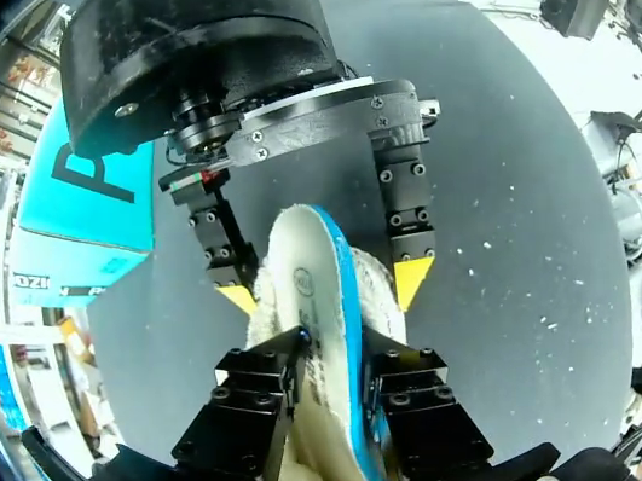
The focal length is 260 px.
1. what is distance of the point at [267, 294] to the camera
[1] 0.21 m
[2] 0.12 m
2
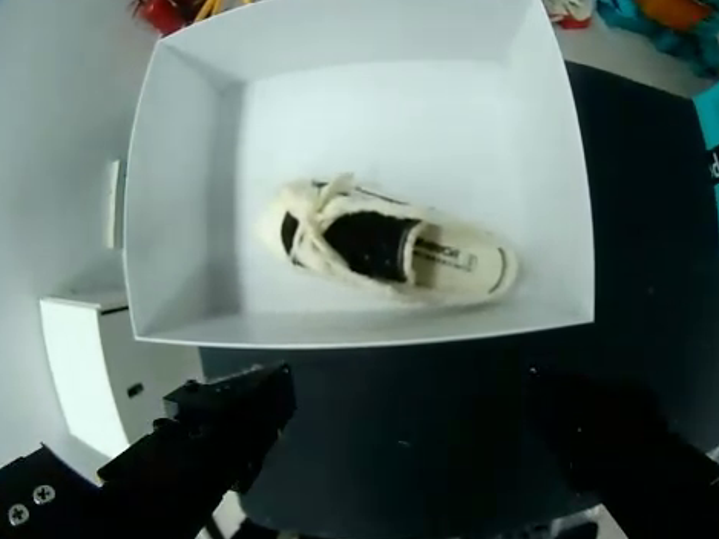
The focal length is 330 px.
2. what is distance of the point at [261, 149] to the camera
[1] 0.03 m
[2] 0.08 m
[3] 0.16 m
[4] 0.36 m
4
